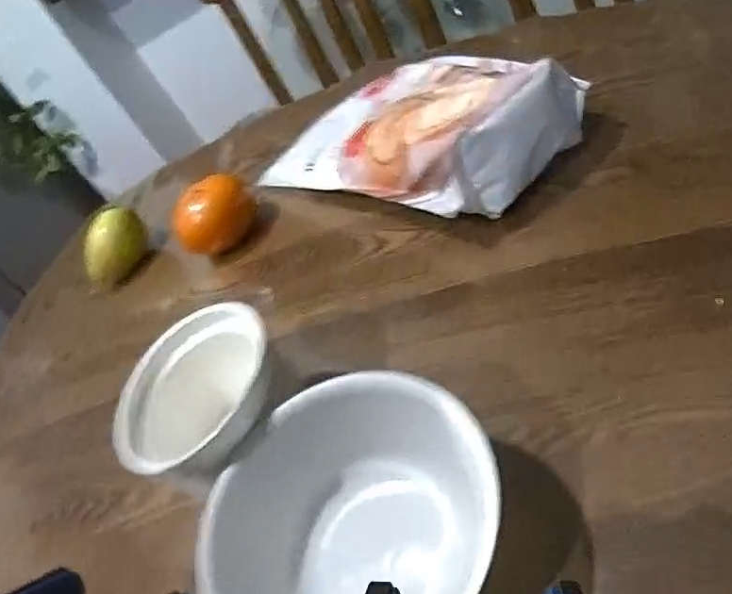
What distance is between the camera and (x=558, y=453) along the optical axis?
210 millimetres

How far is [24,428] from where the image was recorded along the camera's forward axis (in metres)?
0.444

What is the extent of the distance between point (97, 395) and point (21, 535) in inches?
4.75

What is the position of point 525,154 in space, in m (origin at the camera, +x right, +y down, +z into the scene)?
(0.081, -0.079, 0.298)

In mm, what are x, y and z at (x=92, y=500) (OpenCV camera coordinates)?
(-182, 117, 332)

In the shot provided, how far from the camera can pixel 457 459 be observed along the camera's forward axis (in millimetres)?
190

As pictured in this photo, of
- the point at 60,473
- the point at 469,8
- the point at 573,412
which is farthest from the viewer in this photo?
the point at 469,8

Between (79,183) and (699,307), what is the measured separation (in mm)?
1567

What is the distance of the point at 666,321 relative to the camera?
0.226 m

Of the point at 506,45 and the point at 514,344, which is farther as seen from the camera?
the point at 506,45

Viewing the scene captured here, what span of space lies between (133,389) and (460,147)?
0.196 meters

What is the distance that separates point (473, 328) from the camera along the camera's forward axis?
272 millimetres

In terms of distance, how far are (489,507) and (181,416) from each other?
0.568ft

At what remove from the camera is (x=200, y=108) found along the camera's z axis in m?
1.478

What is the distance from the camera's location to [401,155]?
0.313m

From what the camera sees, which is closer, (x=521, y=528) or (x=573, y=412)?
(x=521, y=528)

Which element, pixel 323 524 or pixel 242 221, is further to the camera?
pixel 242 221

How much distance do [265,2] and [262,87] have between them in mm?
250

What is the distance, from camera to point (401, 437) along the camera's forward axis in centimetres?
21.9

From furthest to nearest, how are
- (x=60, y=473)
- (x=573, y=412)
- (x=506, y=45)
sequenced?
(x=506, y=45) > (x=60, y=473) > (x=573, y=412)

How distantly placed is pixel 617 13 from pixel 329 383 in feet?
1.425

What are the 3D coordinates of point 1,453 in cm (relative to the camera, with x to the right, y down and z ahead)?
(-34.0, 11.4, 44.5)

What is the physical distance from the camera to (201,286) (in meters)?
0.418
